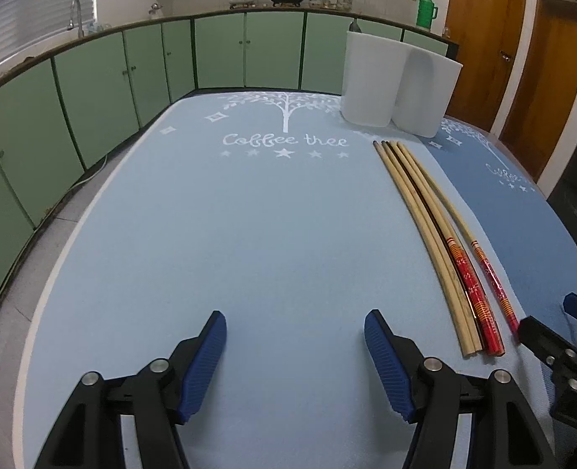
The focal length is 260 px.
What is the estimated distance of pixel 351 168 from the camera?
0.228 metres

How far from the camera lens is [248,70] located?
182.5cm

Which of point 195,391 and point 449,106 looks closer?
point 195,391

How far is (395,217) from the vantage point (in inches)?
7.33

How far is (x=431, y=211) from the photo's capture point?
188mm

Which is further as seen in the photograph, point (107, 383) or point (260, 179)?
point (260, 179)

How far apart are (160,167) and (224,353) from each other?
0.189 m

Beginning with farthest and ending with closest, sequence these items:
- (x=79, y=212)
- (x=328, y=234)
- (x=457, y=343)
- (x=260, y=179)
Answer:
(x=79, y=212) → (x=260, y=179) → (x=328, y=234) → (x=457, y=343)

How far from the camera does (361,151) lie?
25.3 centimetres

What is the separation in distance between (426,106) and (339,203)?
0.219m

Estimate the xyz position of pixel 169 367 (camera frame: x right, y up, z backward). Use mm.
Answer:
(-39, -43, -70)

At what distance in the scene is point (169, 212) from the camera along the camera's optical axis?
0.179 m

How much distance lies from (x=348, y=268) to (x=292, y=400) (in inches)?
3.30

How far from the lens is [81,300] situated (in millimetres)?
123

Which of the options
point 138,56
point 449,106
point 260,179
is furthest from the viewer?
point 449,106

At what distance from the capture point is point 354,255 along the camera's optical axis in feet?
0.524

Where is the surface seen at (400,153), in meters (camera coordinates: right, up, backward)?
(0.118, 0.087, -0.244)

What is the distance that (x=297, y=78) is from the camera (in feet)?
6.000

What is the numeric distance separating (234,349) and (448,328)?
0.401 feet

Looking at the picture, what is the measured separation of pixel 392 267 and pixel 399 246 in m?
0.020

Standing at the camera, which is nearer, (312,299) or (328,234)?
(312,299)

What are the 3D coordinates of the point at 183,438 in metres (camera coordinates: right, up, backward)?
(-0.049, -0.092, -0.082)

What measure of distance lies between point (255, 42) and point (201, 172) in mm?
2063
